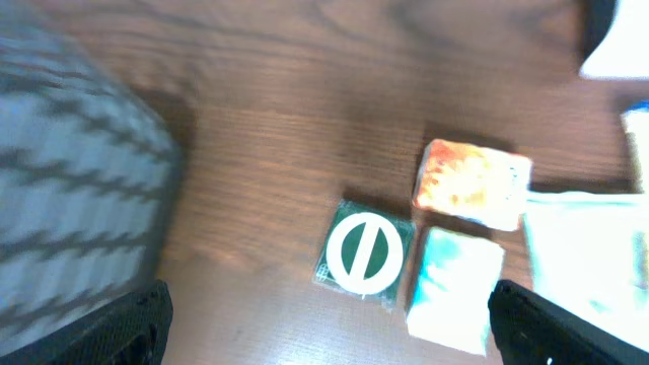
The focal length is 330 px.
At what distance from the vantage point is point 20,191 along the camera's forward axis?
0.502 ft

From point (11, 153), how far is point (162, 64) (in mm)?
213

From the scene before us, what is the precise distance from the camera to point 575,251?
0.722 ft

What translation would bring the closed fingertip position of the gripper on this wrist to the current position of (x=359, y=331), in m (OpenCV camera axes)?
(0.027, 0.084, 0.166)

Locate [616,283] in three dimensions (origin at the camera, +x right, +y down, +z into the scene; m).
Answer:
(0.189, 0.065, 0.213)

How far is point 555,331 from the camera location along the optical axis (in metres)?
0.07

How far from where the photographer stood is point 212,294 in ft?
0.92

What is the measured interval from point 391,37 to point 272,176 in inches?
6.66

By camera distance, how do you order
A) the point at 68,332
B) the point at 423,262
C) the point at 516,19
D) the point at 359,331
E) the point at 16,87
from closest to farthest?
the point at 68,332 < the point at 16,87 < the point at 423,262 < the point at 359,331 < the point at 516,19

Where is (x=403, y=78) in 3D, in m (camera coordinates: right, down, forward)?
(0.068, -0.094, 0.294)

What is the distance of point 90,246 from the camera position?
20.0 centimetres

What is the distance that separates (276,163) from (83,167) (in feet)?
0.47

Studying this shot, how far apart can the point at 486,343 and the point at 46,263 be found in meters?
0.29

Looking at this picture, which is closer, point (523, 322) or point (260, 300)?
point (523, 322)

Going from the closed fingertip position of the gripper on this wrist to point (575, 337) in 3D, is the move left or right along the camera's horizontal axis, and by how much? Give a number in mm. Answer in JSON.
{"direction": "right", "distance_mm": 49}

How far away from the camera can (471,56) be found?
0.29 m

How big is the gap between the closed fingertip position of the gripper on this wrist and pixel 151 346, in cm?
4.8

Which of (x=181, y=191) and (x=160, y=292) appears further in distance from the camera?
(x=181, y=191)

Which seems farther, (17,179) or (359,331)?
(359,331)

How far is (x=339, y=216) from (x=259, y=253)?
8.1 cm

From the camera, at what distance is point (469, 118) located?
28.0 centimetres

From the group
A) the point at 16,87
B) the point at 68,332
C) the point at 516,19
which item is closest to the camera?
the point at 68,332

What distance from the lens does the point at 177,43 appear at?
1.086 feet

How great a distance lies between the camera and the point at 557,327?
0.219ft

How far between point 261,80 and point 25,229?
8.34 inches

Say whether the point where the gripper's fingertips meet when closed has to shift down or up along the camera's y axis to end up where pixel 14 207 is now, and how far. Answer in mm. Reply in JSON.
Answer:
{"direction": "up", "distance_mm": 23}

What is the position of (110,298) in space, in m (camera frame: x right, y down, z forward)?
(-0.152, 0.080, 0.227)
